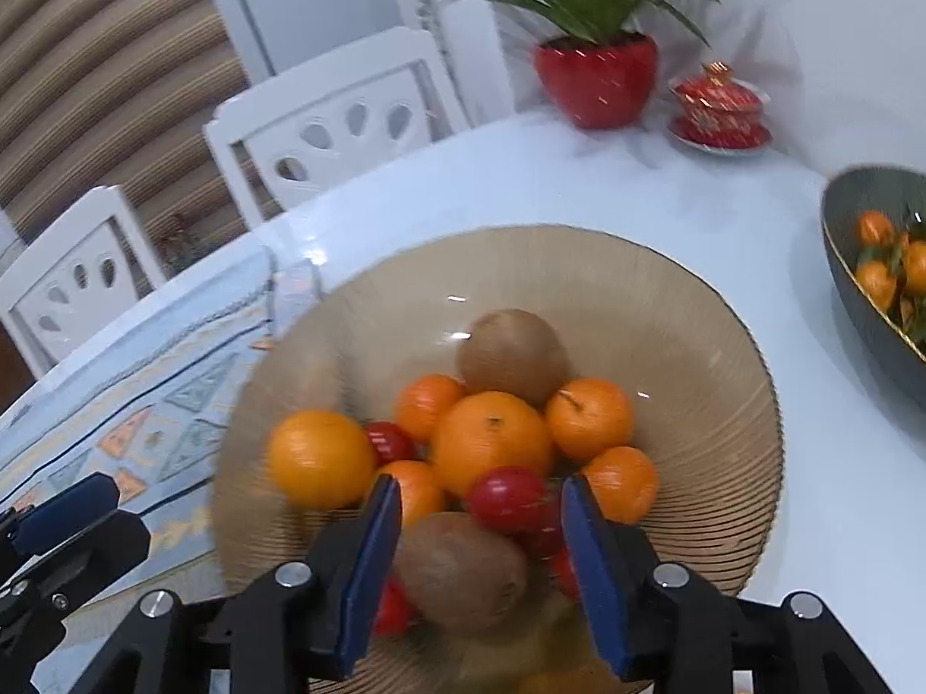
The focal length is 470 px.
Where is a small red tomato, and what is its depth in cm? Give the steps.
Location: (505, 501)
Edge pixels: (473, 484), (541, 512)
Size in pixels = sqrt((541 - 473)**2 + (512 - 484)**2) = 74 px
Actual size ~ 3.1 cm
Depth = focal length * actual size / size in pixels = 470 * 3.1 / 74 = 19.7 cm
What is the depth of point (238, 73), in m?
1.277
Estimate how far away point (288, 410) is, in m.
0.263
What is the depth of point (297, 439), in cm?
22.1
